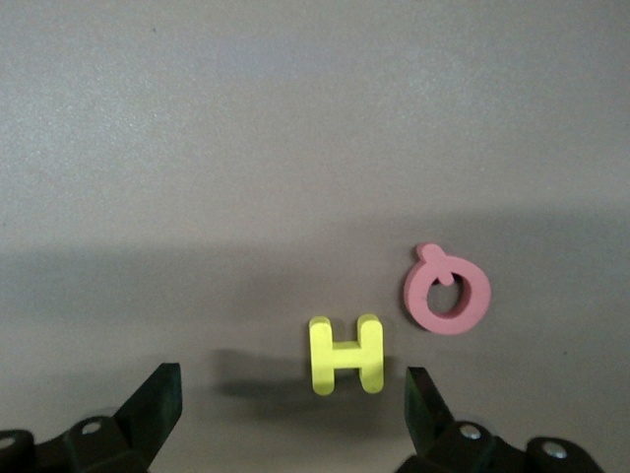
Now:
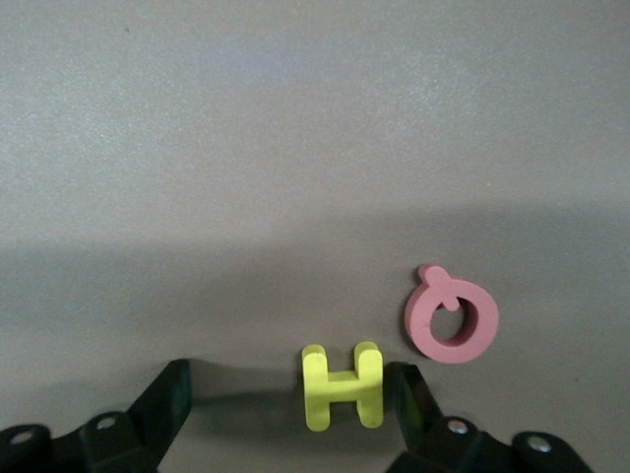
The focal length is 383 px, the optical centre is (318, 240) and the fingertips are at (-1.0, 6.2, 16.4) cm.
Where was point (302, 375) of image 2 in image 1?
[308, 344]
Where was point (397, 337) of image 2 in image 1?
[396, 310]
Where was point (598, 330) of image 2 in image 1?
[586, 306]
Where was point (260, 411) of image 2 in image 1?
[270, 376]
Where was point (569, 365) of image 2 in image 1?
[558, 339]
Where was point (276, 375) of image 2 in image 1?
[283, 344]
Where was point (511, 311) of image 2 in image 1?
[503, 287]
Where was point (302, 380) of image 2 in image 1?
[309, 348]
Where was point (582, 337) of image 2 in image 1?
[571, 313]
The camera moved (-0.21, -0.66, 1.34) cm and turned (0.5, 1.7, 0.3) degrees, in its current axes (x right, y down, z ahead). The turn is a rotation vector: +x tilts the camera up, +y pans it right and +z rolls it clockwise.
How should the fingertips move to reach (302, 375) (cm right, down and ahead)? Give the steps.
Same point in image 1: (308, 344)
Lens distortion: small
With the camera's turn undone = (308, 344) rotated by (-0.5, -1.7, -0.3) degrees = (297, 348)
Disparity in y = 348 - 375 = -27 px
Pixels from centre = 348 - 240 = 108 px
Depth = (focal length * move down - pixels from centre * move ahead) / disparity = (383 * (-0.66) - 108 * 1.34) / (-27) = (-252.78 - 144.72) / (-27) = -397.5 / (-27) = 14.7 cm
Right of the camera = (x - centre x) * depth / focal length = (302 - 318) * 14.7 / 383 = -0.6 cm
Down from the camera = (y - centre y) * depth / focal length = (375 - 240) * 14.7 / 383 = 5.2 cm
From the fingertips = (right, down, depth) - fingertips = (-0.6, 5.2, 14.7) - (-1.0, 6.2, 16.4) = (0.4, -1.0, -1.7) cm
Between the fingers? maybe
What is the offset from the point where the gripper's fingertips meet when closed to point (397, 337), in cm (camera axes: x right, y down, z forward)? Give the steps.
Same point in image 1: (396, 310)
Lens distortion: small
With the camera's turn undone = (396, 310) rotated by (-0.5, -1.7, -0.3) degrees = (385, 313)
Disparity in y = 313 - 337 = -24 px
Pixels from centre = 313 - 240 = 73 px
Depth = (focal length * move down - pixels from centre * move ahead) / disparity = (383 * (-0.66) - 73 * 1.34) / (-24) = (-252.78 - 97.82) / (-24) = -350.6 / (-24) = 14.6 cm
Right of the camera = (x - centre x) * depth / focal length = (397 - 318) * 14.6 / 383 = 3.0 cm
Down from the camera = (y - centre y) * depth / focal length = (337 - 240) * 14.6 / 383 = 3.7 cm
From the fingertips = (right, down, depth) - fingertips = (3.0, 3.7, 14.6) - (-1.0, 6.2, 16.4) = (4.0, -2.5, -1.8) cm
Between the fingers? no
